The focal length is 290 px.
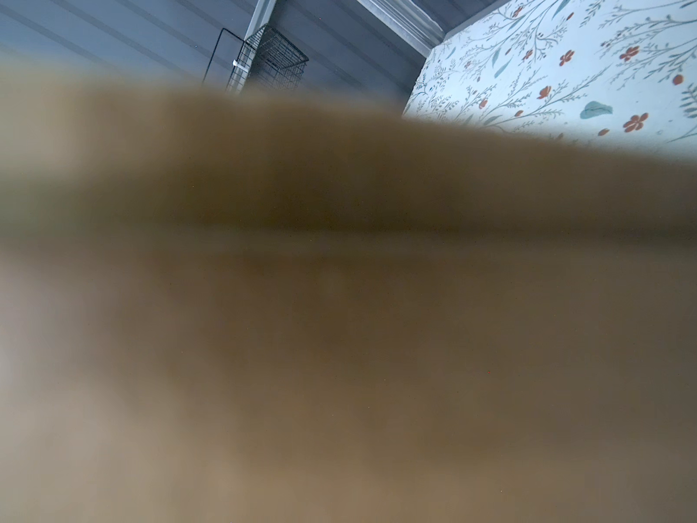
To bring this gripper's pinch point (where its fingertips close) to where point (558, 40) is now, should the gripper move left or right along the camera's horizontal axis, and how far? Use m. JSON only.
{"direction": "right", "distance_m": 0.272}

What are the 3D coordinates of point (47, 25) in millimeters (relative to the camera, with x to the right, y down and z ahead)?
(-543, -399, 488)

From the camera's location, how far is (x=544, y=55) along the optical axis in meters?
0.396

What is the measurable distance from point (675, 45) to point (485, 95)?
8.80 inches

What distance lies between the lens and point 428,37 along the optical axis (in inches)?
27.91

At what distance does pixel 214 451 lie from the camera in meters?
0.048

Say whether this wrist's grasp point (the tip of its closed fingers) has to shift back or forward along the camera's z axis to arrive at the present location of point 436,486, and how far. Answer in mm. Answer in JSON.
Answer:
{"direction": "back", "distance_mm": 41}

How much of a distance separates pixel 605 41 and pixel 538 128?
0.093m

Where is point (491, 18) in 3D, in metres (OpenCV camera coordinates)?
(0.253, -0.408, 0.531)

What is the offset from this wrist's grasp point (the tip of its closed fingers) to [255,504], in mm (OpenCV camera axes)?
(-9, -11, -47)

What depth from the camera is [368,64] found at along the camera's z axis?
703 millimetres

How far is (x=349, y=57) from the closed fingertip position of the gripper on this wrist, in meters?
0.771

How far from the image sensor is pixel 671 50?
27.4cm

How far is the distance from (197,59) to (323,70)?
270 mm

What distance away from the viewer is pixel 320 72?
669 millimetres

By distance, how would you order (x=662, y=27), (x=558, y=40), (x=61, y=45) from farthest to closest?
(x=61, y=45), (x=558, y=40), (x=662, y=27)

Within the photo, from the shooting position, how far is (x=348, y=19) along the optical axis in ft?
2.168

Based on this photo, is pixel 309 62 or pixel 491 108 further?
pixel 309 62

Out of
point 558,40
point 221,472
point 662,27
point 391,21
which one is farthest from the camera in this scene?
point 391,21

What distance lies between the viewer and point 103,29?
0.516 metres

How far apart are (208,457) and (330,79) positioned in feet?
2.520

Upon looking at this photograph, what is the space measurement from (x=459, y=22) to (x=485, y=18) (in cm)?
14.4

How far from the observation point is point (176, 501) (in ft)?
0.149

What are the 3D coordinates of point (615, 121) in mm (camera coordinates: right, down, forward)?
(254, -126, 294)

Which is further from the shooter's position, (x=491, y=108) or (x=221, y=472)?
(x=491, y=108)

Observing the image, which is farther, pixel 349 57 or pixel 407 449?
pixel 349 57
